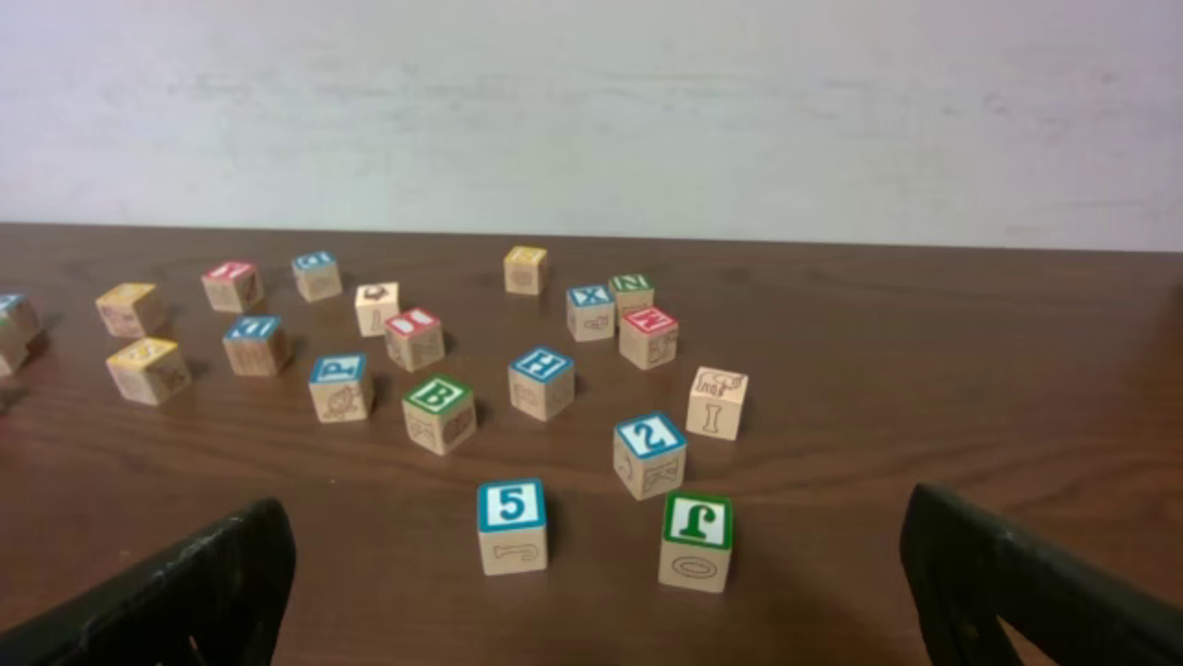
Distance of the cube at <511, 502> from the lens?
It's about 27.7 cm away.

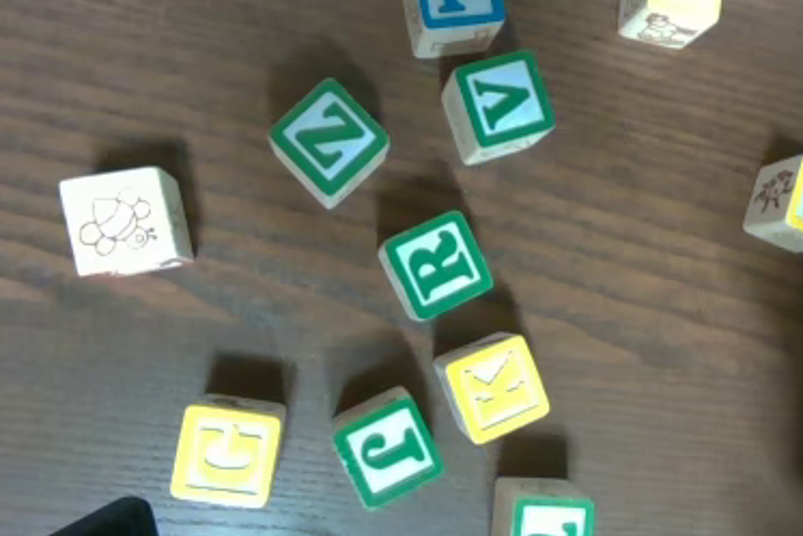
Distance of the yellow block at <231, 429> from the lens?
It's about 22.4 cm away.

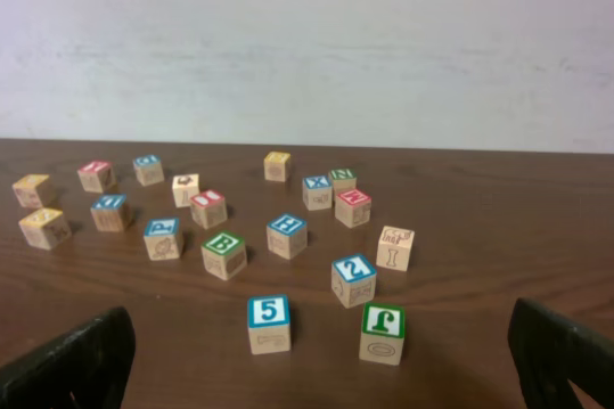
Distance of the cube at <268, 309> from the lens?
It's about 27.7 cm away.

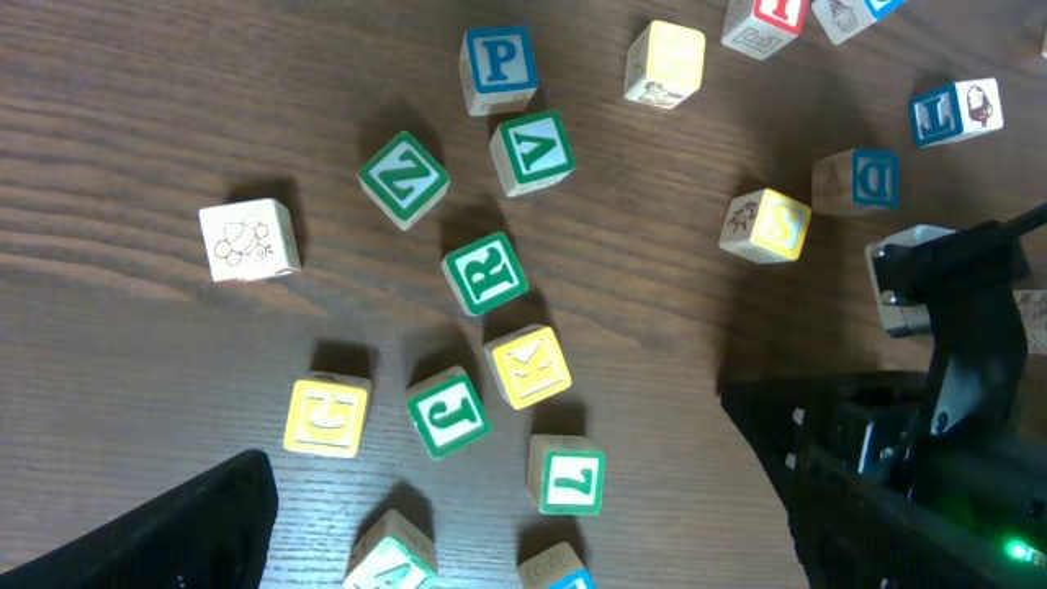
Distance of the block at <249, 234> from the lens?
It's about 21.8 cm away.

